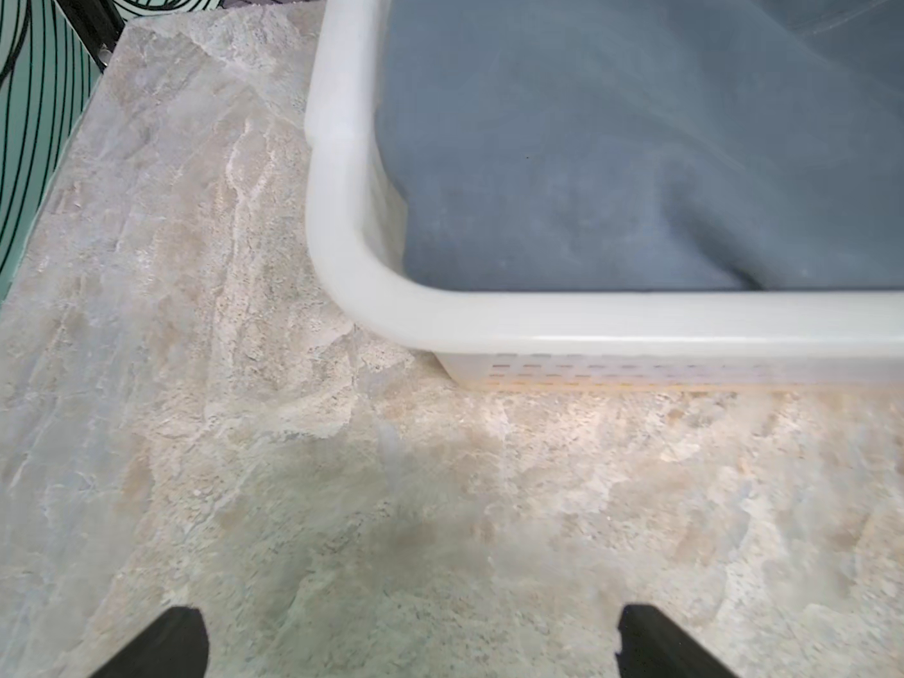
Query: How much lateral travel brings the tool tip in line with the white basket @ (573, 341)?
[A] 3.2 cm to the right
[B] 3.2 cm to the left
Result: A
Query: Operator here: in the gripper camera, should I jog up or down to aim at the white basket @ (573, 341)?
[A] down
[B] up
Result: B
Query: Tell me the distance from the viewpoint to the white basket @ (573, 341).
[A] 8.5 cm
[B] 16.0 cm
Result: A
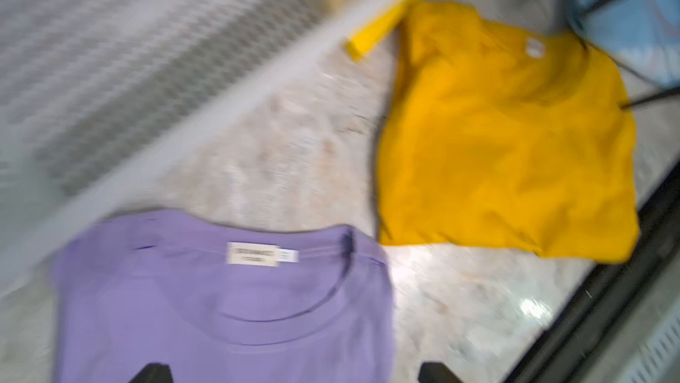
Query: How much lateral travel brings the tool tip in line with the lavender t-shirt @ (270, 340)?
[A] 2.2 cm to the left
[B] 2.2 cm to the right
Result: A
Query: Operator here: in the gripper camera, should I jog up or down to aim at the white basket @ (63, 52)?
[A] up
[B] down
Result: A
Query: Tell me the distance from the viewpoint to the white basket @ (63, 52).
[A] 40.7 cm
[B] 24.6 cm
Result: B
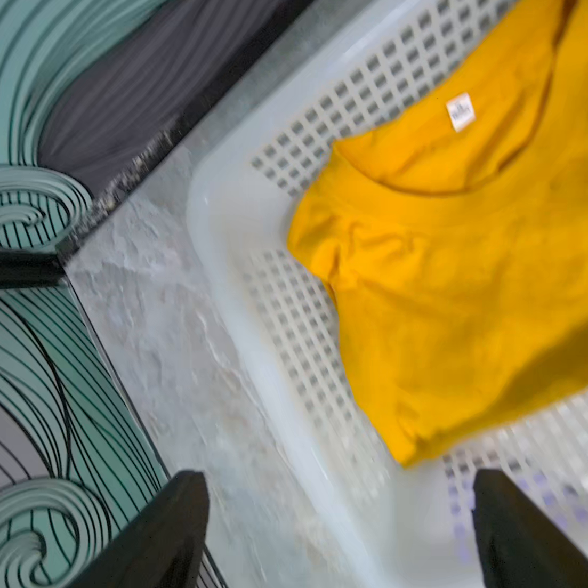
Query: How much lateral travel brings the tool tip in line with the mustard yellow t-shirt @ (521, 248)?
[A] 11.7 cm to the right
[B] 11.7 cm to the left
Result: A
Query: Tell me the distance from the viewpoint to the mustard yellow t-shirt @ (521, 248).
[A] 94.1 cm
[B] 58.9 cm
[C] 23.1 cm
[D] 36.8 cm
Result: C
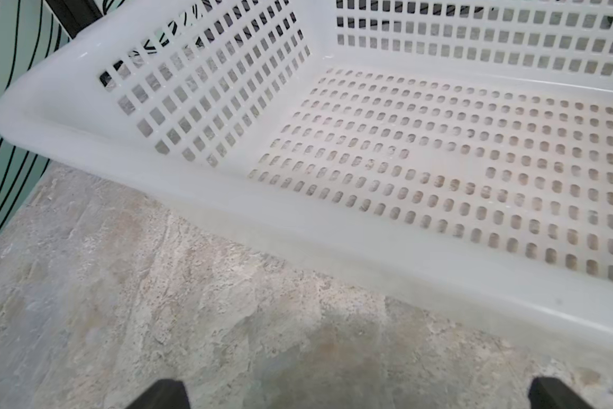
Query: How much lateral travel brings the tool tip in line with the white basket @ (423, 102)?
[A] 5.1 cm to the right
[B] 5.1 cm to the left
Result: A
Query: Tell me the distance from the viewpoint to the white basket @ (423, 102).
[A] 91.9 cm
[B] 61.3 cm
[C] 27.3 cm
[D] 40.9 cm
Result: C
